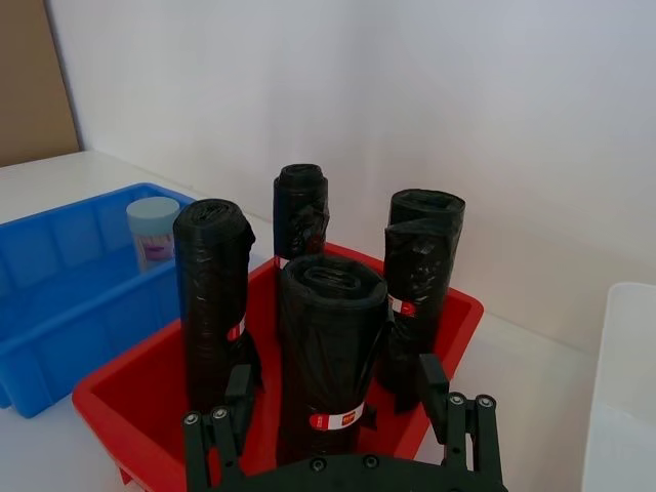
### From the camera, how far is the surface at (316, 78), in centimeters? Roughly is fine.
44

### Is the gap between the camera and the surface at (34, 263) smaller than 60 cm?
Yes

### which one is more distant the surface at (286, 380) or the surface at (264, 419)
surface at (264, 419)

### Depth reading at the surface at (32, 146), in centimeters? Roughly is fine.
70

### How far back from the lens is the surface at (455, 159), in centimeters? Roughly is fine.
38

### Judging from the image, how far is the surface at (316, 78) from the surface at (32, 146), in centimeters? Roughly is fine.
57

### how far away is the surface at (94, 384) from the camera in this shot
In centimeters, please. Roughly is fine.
23

